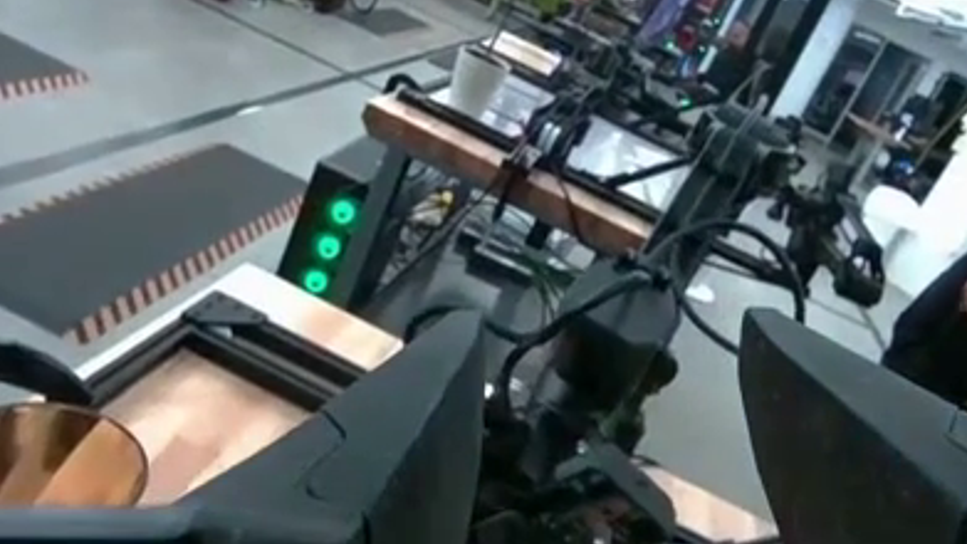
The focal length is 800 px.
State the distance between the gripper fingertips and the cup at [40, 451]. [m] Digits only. 0.404
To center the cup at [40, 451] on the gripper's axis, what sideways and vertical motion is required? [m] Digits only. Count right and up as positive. [-0.266, -0.194]
